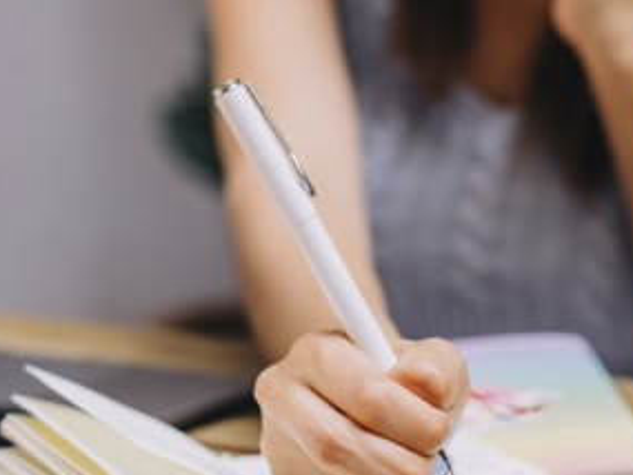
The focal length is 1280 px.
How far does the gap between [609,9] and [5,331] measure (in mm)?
529

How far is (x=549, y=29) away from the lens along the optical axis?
3.64 ft

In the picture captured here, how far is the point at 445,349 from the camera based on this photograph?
0.46 meters

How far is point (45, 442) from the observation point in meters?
0.51

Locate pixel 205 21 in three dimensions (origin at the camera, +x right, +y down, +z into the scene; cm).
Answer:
(-20, -39, 235)

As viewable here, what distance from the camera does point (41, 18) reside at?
7.24 ft

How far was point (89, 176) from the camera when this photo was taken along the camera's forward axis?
233 cm

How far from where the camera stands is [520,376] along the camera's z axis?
696 millimetres

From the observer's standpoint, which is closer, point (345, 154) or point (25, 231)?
point (345, 154)

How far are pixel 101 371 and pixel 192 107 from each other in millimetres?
1326

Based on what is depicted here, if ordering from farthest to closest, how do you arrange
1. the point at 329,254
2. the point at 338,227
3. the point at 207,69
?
the point at 207,69 → the point at 338,227 → the point at 329,254

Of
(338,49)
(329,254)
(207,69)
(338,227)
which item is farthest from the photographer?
(207,69)

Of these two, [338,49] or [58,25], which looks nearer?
[338,49]

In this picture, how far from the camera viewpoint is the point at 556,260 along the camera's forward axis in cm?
109

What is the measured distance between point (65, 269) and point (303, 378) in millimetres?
1863

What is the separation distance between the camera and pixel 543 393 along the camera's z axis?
2.18 feet

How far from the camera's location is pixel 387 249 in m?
1.12

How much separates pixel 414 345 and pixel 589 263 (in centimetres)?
64

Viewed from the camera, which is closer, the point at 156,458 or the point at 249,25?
the point at 156,458

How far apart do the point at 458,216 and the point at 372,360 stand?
66cm

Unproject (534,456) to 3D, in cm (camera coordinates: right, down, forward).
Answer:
(10, 10, 58)

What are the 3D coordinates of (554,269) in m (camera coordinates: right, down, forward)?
(0.20, 0.03, 1.09)

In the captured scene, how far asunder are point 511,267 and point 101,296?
1395mm
